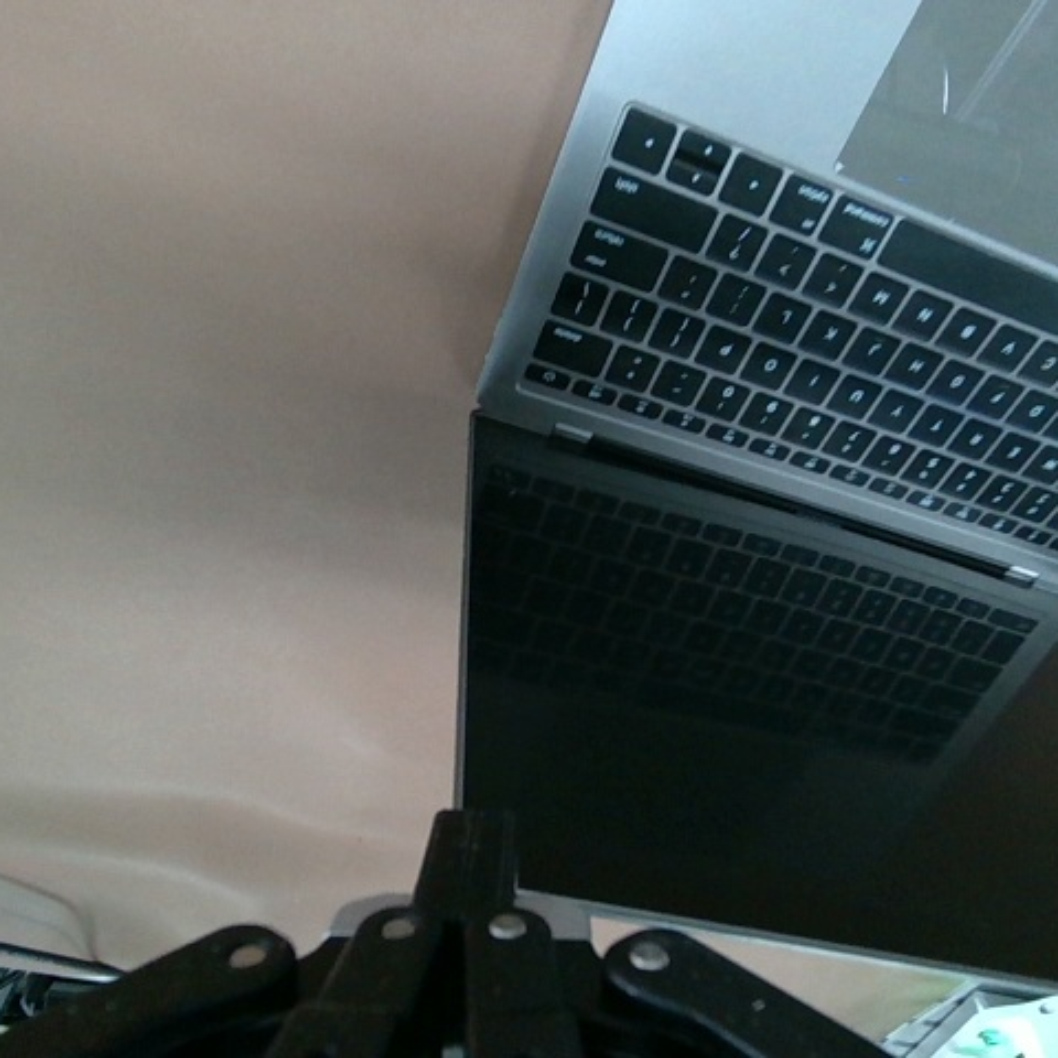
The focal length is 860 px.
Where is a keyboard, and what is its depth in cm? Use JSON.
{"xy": [748, 307], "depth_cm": 30.1}
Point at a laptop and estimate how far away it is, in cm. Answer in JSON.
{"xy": [880, 263], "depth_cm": 29.2}
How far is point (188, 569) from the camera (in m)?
0.37
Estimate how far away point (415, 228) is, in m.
0.29
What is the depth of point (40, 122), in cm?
26.3
